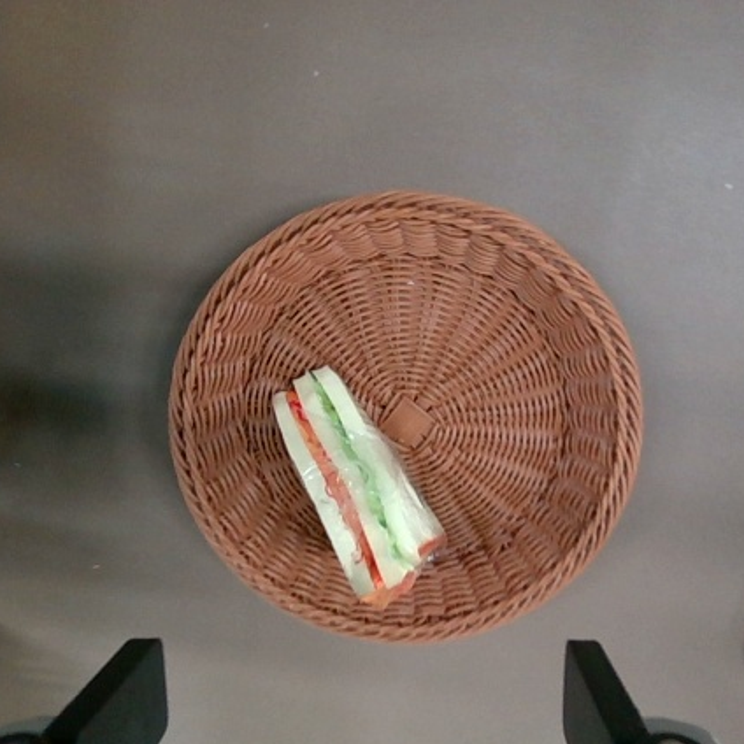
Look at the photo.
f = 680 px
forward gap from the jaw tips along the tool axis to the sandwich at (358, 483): 24 cm
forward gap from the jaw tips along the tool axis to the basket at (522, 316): 30 cm
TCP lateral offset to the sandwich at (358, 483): 2 cm left
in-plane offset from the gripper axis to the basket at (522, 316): 8 cm right, 8 cm up
